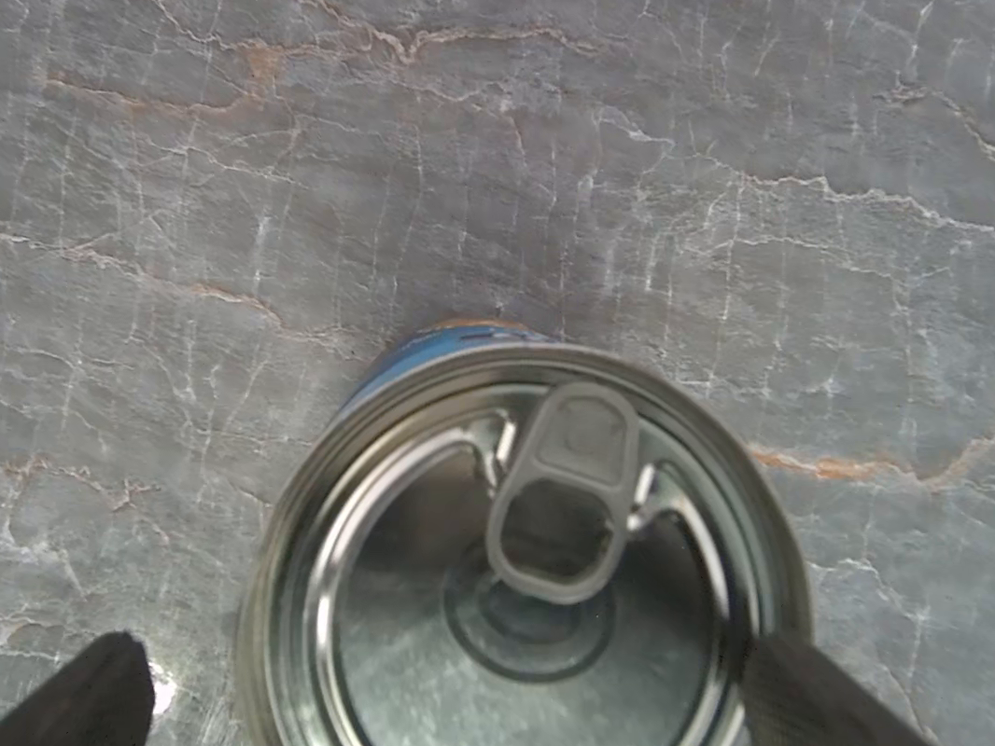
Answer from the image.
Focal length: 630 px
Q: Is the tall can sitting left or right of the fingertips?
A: right
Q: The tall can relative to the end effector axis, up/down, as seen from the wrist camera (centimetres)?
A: up: 1.2
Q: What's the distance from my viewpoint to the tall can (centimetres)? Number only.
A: 9.6
